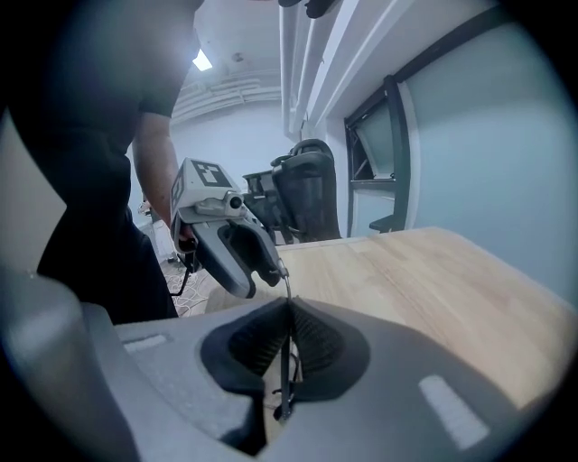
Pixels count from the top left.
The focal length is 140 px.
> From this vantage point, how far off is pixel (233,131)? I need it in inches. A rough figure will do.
93
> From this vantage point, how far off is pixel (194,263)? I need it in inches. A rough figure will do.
7
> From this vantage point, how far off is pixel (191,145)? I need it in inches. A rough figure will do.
92
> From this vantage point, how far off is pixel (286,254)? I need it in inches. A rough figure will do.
14
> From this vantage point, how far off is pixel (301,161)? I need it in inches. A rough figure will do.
18
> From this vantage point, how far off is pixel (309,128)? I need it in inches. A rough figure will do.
86
